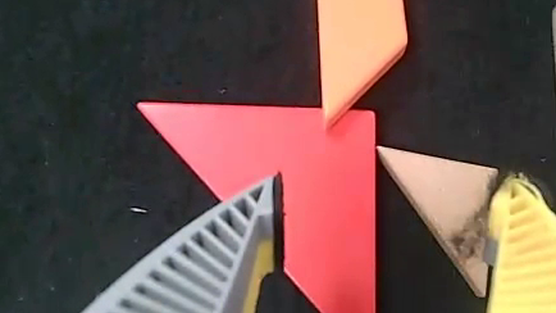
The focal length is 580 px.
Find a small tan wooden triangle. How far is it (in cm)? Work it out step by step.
Position in the image: (442, 190)
Endpoints: (426, 225), (497, 174)
Size in the image = sqrt((497 - 426)^2 + (225 - 174)^2) = 87 px
Actual size: about 2.5 cm
Depth = focal length * actual size / size in the image = 580 * 2.5 / 87 = 16.7 cm
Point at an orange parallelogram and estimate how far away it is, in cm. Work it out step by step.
Position in the image: (361, 19)
Endpoints: (318, 24), (405, 18)
Size in the image = sqrt((405 - 318)^2 + (24 - 18)^2) = 87 px
Actual size: about 2.6 cm
Depth = focal length * actual size / size in the image = 580 * 2.6 / 87 = 17.3 cm
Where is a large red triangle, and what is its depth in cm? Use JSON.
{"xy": [301, 178], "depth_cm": 16.6}
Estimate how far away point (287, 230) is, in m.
0.162
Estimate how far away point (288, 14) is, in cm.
18.4
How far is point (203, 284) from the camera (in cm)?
9.5
